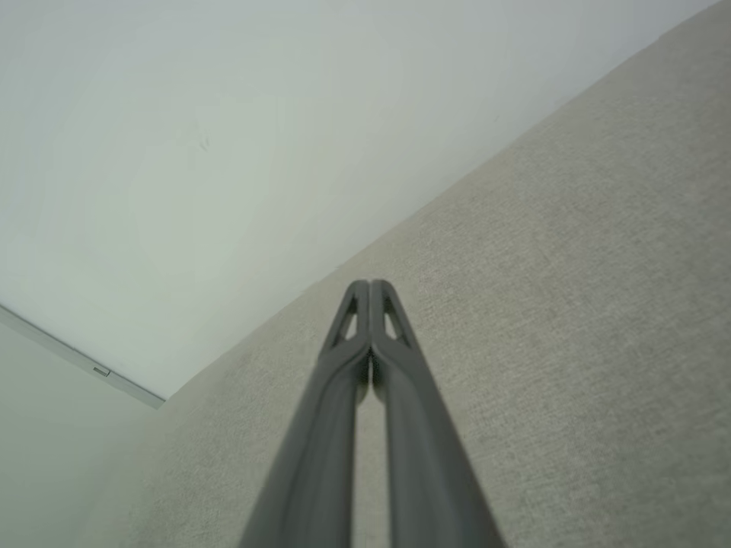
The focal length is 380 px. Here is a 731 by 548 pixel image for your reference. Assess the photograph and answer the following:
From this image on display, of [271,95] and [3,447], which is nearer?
[271,95]

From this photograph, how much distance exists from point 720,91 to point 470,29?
350 mm

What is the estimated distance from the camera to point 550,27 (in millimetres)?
502

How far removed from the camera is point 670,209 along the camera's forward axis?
216 mm

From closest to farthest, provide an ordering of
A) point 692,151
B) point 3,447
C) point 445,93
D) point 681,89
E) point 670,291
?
point 670,291
point 692,151
point 681,89
point 445,93
point 3,447

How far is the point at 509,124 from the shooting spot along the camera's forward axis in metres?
0.570

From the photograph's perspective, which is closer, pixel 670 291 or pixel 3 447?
pixel 670 291

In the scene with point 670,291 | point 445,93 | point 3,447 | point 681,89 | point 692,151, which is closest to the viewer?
point 670,291

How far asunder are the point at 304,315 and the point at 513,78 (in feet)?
1.476

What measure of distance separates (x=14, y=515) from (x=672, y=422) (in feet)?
3.416

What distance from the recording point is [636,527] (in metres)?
0.141

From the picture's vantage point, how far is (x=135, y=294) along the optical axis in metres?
0.805

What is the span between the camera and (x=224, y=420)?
43.9cm

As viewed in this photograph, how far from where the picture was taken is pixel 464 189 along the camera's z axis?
42.5 cm

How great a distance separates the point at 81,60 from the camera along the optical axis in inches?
21.89

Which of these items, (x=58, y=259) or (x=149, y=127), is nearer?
(x=149, y=127)

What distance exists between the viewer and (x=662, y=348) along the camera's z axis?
17.2cm

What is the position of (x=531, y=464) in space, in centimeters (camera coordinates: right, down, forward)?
(8.0, 9.1, 17.9)

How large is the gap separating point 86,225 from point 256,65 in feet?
1.544

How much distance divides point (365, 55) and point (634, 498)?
571 millimetres

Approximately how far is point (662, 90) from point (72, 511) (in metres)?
1.162

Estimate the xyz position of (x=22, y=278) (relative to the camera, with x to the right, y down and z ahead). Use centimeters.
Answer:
(-75.1, 1.1, 79.7)

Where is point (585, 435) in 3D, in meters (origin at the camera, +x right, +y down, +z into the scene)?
(0.101, 0.075, 0.172)
